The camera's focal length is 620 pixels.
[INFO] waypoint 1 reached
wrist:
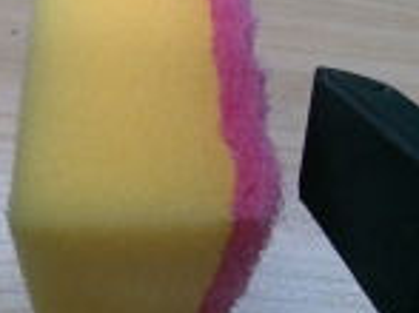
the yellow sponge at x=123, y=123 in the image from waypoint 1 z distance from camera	7.1 centimeters
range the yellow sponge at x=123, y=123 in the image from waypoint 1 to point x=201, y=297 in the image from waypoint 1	2.7 centimeters
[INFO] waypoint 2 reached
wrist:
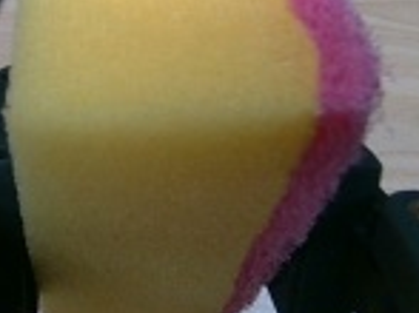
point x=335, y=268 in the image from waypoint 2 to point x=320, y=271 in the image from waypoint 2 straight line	0.2 centimeters
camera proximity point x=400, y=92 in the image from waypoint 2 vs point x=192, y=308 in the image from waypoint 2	Point x=192, y=308 in the image from waypoint 2
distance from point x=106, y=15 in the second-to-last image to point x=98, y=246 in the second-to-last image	3.0 centimeters
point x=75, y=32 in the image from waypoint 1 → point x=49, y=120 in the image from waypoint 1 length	1.4 centimeters
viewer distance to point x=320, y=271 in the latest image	8.6 centimeters
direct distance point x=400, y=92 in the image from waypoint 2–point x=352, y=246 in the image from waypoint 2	16.8 centimeters
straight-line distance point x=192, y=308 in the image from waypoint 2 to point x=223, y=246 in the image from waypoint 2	1.7 centimeters
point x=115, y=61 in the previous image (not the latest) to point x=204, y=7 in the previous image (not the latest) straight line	1.5 centimeters
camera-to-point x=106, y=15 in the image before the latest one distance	8.0 centimeters
